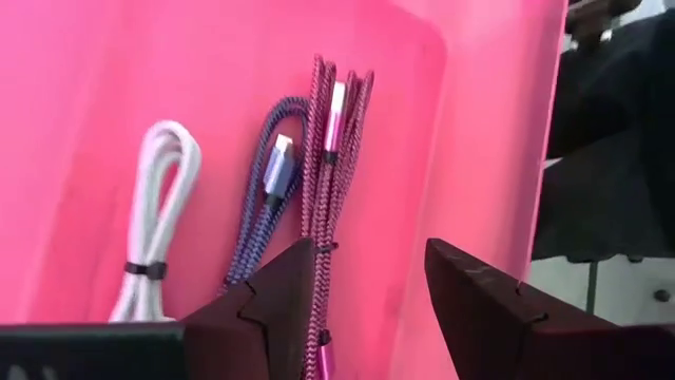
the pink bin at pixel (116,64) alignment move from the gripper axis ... Left by 101 mm, up by 57 mm
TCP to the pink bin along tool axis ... 49 mm
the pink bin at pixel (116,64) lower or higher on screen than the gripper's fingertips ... Higher
